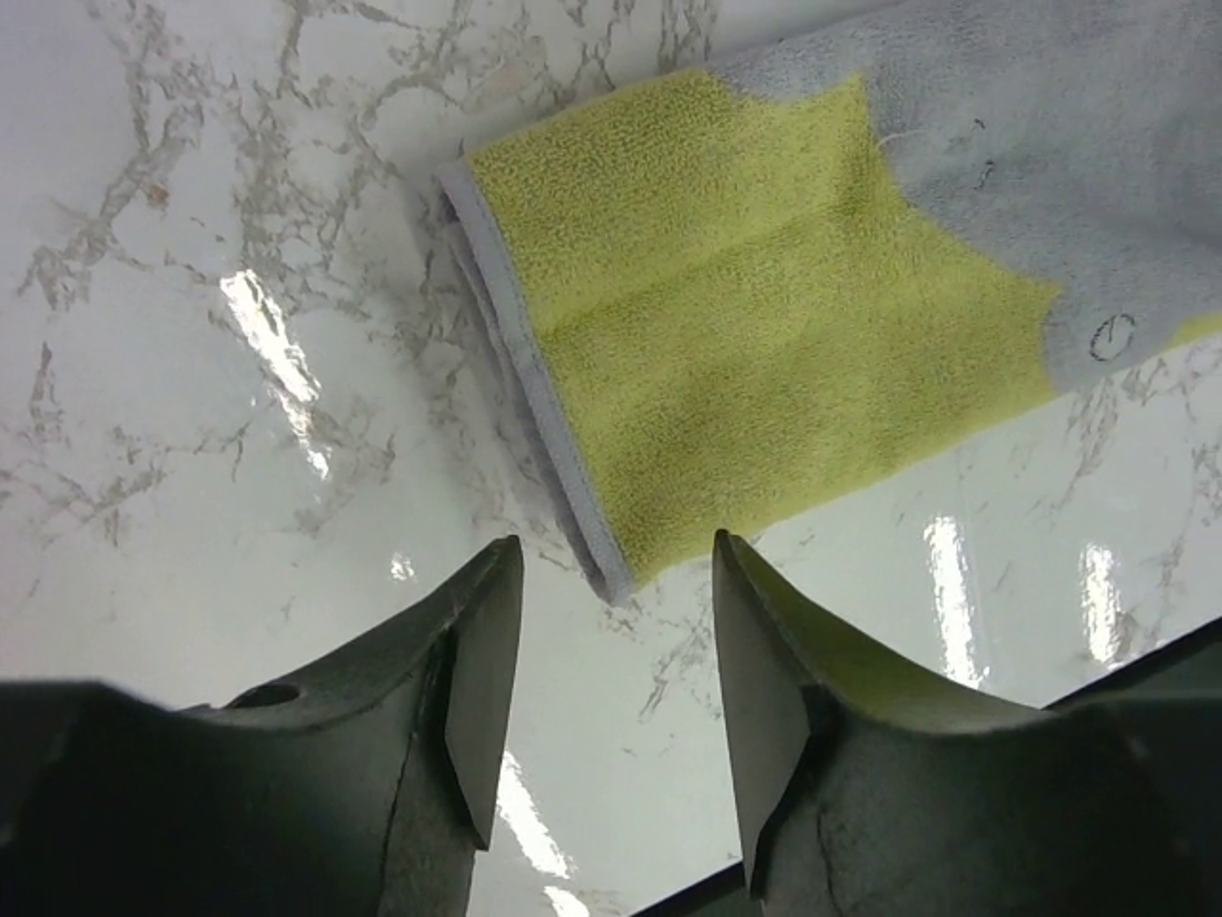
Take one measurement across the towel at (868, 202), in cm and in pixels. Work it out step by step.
Real span ≈ 12.3 cm
Edges: (796, 39), (970, 432)
Span in pixels = sqrt((970 - 796)^2 + (432 - 39)^2) = 430 px
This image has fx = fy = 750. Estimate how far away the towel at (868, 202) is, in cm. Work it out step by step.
Depth = focal length * real span / span in pixels = 750 * 12.3 / 430 = 21.5 cm
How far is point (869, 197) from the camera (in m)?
0.206
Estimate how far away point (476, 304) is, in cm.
20.4
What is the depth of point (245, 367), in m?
0.193
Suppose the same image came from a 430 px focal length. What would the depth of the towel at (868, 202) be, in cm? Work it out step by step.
Depth = focal length * real span / span in pixels = 430 * 12.3 / 430 = 12.3 cm
